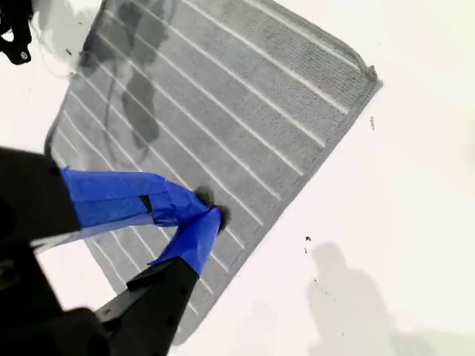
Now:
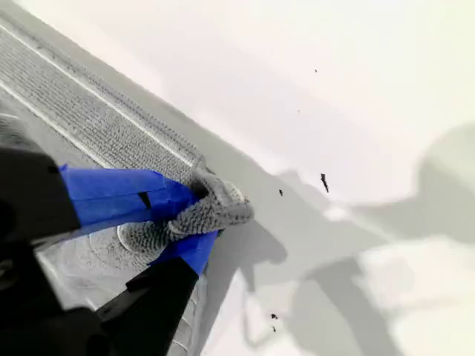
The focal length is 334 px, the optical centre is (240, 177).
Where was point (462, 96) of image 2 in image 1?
out of view
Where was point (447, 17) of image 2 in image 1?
out of view
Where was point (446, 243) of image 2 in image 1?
out of view
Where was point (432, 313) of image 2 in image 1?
out of view
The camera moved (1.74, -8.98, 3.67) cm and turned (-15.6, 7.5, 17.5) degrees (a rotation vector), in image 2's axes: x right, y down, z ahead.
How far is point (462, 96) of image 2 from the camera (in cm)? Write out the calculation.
In image 1: out of view, so can't triangulate
Depth by eye ≈ 12.2 cm
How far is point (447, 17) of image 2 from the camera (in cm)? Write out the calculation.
In image 1: out of view, so can't triangulate
Depth by eye ≈ 11.4 cm
